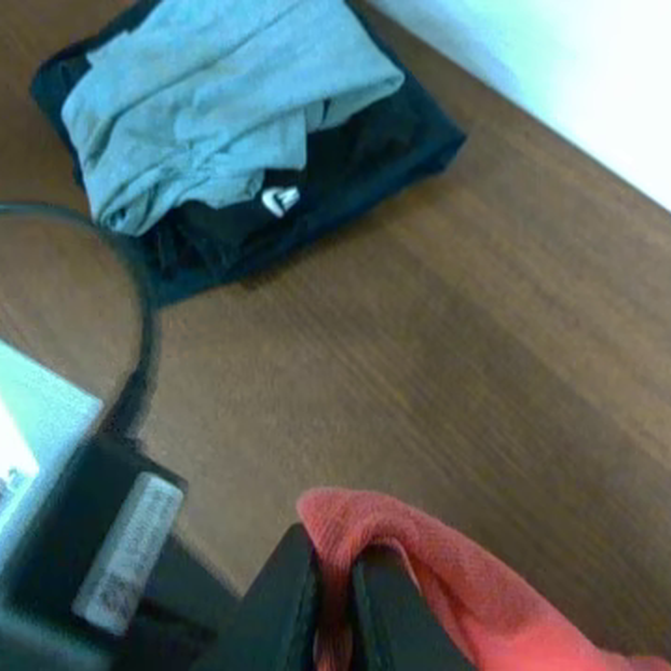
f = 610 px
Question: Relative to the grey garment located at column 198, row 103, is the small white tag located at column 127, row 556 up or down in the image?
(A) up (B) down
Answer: (B) down

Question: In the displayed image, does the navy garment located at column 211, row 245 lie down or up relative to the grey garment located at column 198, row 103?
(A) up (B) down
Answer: (B) down

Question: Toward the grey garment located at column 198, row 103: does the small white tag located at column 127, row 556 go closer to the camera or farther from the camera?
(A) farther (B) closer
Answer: (A) farther

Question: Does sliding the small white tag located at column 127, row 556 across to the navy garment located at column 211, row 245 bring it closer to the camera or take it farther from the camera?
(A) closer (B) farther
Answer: (B) farther

